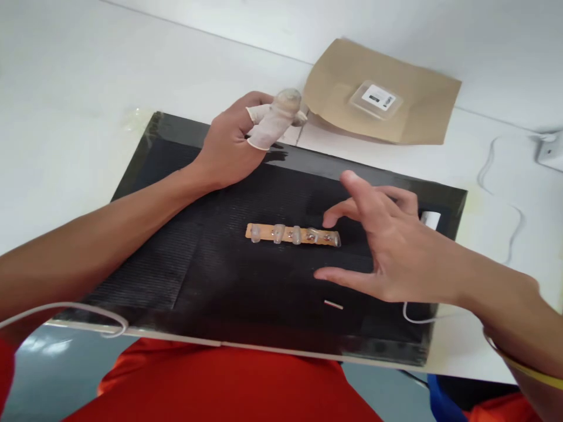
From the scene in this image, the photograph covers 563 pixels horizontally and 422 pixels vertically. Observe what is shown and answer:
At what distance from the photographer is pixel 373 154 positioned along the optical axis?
25.7 centimetres

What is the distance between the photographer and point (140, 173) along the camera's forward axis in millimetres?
212

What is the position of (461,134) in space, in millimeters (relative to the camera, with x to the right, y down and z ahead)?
(267, -151, 279)

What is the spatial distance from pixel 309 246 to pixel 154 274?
0.603ft

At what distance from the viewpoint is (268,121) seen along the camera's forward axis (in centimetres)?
13.5

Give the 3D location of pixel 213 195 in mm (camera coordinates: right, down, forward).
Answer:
(-84, -25, 220)

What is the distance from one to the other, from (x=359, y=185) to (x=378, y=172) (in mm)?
168

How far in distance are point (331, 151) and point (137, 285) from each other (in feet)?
1.046

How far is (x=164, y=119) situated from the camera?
0.216 metres

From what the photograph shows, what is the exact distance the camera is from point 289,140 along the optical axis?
0.794 feet

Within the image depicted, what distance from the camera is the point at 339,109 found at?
25.5 cm

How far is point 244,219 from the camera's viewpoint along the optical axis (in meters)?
0.224

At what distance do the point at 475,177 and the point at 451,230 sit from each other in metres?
0.112

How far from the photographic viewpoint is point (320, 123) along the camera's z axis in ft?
0.807

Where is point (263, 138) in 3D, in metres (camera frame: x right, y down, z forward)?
(-0.014, -0.076, 0.143)

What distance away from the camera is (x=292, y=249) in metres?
0.228

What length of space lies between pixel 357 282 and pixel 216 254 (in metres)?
0.152

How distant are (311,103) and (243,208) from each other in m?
0.210
